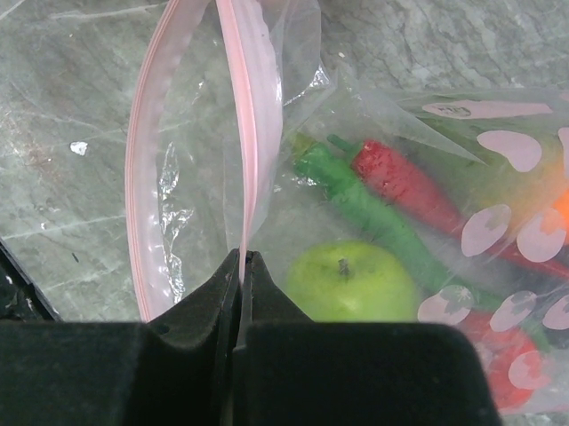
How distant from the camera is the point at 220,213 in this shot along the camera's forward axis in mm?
255

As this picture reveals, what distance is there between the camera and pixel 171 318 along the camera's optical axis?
0.08 meters

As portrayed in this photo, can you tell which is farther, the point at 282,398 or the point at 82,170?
the point at 82,170

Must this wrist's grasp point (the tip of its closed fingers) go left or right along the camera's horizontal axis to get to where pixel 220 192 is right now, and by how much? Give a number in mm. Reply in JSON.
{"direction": "left", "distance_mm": 27}

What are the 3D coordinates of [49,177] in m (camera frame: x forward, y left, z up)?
(0.233, 0.149, 0.022)

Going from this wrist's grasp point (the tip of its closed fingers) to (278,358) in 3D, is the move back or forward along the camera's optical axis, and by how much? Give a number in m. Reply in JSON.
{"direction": "back", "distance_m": 0.117}

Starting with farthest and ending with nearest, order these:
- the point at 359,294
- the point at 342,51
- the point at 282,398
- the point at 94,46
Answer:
the point at 342,51, the point at 94,46, the point at 359,294, the point at 282,398

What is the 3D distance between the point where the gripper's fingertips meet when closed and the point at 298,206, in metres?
0.12

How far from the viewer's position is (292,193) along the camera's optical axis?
0.26 m

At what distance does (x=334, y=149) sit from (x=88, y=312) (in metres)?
0.19

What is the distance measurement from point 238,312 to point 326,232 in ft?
0.59

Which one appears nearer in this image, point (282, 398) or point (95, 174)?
point (282, 398)

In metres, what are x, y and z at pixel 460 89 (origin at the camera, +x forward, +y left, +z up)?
(0.280, -0.124, 0.088)

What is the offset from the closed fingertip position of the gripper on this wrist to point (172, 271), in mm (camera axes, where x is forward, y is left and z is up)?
(103, 59, -21)

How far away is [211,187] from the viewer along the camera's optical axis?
25.3 cm

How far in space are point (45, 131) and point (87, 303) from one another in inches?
4.43

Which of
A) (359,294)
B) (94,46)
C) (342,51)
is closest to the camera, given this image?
(359,294)

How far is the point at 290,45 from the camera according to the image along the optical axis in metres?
0.25

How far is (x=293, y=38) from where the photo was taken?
24.6 cm

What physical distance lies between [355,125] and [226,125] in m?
0.09

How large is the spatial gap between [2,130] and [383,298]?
248mm

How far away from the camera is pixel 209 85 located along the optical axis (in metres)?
0.25

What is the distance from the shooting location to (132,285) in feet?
0.81

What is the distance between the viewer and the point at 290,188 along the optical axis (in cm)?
25.9

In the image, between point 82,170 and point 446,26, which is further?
point 446,26

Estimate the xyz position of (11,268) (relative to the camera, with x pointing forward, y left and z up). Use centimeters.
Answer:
(23.2, 17.3, -3.5)

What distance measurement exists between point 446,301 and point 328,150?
11.2cm
